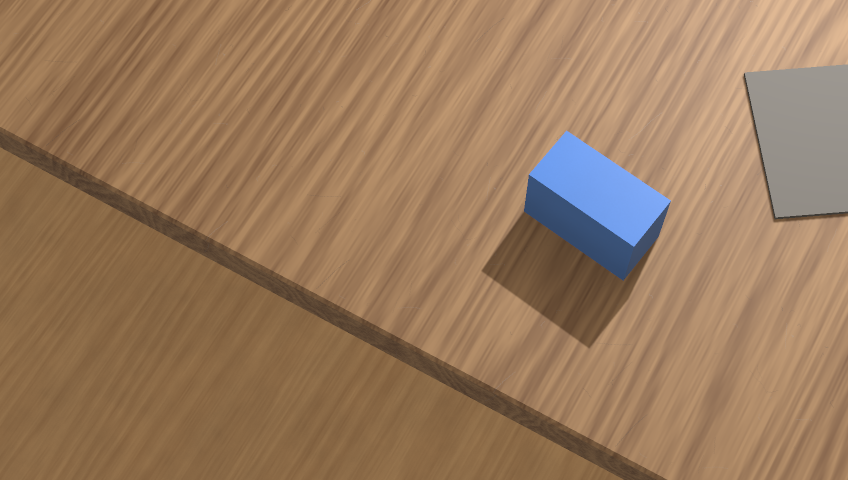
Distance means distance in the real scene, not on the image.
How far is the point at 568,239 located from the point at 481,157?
0.068m

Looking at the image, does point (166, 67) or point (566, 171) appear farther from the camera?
point (166, 67)

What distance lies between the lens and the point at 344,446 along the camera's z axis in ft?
4.387

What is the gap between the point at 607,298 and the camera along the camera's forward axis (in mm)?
733

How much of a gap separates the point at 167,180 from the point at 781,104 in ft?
1.115

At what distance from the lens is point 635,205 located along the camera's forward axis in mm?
708

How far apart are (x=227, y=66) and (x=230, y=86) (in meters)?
0.013

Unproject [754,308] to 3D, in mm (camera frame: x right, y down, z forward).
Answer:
(172, 36, 730)

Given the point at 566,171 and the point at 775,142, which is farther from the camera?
the point at 775,142

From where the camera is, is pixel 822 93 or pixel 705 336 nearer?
pixel 705 336

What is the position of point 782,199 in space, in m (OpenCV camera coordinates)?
(0.192, -0.022, 0.754)

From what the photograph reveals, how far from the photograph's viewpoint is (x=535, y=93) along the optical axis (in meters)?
0.785

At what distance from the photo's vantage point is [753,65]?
79.2 centimetres

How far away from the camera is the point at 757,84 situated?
78.4 centimetres

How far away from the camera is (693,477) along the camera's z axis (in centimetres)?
69.3

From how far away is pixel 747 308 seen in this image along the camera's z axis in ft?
2.396

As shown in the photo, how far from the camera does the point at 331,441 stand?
4.394 feet

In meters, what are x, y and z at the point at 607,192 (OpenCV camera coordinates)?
(0.093, -0.024, 0.711)

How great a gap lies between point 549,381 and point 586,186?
0.330 feet

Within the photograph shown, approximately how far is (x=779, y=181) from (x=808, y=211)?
23mm

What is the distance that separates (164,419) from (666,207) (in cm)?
76.3
